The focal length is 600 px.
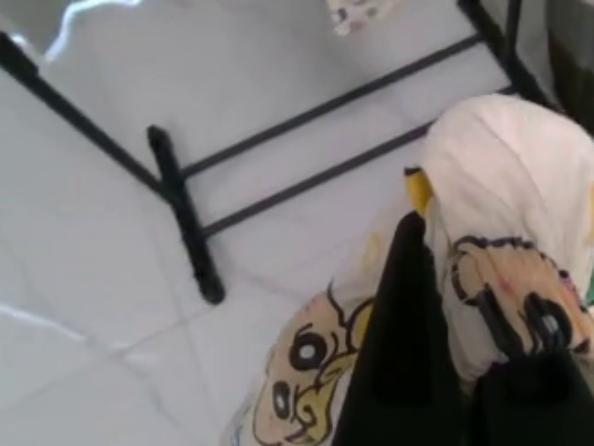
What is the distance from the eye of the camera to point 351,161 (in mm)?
1117

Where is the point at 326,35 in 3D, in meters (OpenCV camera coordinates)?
(0.066, -0.390, 1.247)

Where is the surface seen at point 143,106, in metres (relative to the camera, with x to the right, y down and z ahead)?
(-0.306, -0.237, 1.281)

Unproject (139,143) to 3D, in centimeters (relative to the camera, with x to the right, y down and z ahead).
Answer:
(-30.6, -15.8, 125.0)

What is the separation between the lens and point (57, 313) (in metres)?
1.146

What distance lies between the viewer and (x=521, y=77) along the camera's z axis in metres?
1.078

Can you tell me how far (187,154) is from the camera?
1212 mm

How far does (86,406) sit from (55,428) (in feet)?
0.193

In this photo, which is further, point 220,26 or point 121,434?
point 220,26

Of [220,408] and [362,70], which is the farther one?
[362,70]

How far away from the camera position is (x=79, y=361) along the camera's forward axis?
109.9 cm

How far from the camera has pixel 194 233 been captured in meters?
1.114

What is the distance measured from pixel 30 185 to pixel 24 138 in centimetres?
11.6

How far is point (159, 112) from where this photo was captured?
4.156 feet

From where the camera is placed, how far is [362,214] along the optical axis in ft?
3.545

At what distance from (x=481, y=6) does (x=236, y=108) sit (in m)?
0.533

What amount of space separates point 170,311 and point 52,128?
49.5cm

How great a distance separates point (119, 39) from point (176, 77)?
183 mm

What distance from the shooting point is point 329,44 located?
1.237 meters

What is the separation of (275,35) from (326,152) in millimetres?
311

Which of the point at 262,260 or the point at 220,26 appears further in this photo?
the point at 220,26
